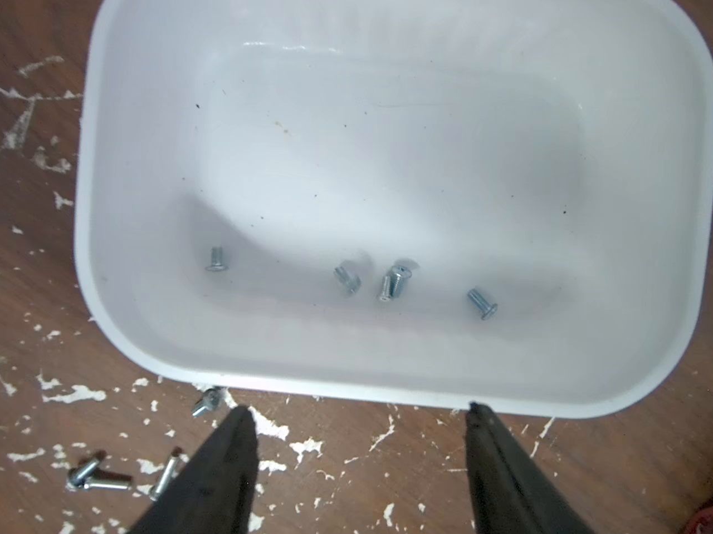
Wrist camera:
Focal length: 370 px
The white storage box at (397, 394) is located 5.6 centimeters from the end effector's fingertips.
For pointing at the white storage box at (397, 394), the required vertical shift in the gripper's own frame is down.
